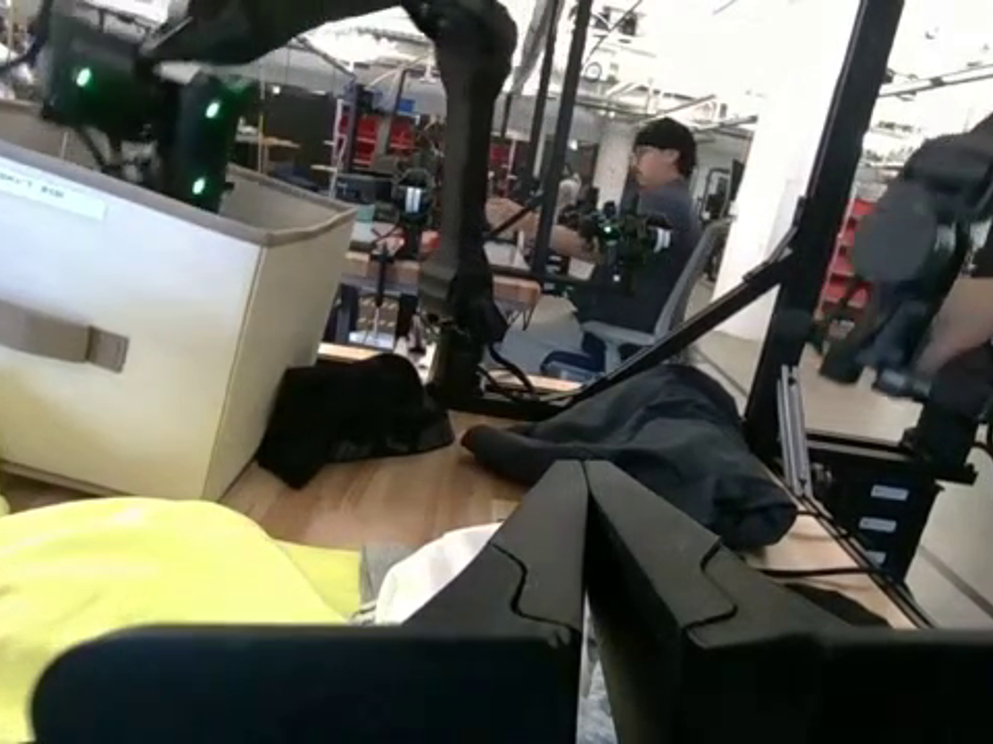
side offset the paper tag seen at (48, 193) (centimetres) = left by 29
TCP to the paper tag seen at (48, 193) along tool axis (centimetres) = 31
